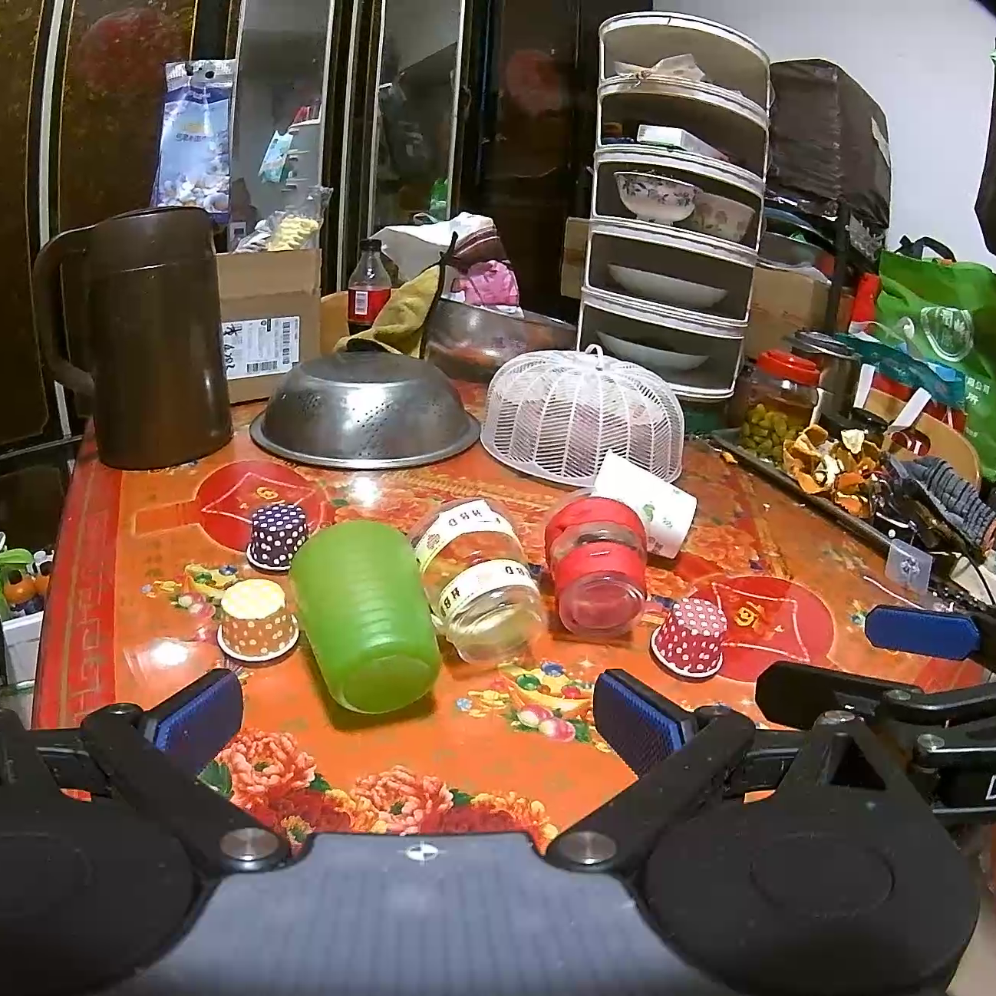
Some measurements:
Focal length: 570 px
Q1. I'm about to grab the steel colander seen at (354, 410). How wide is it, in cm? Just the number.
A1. 21.7

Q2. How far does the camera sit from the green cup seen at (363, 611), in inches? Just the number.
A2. 10.4

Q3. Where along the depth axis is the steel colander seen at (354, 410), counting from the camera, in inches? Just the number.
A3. 21.6

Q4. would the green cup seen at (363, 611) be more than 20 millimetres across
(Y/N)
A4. Y

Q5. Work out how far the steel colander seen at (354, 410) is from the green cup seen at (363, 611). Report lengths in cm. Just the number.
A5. 32.8

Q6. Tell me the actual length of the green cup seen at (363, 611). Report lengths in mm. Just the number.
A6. 99

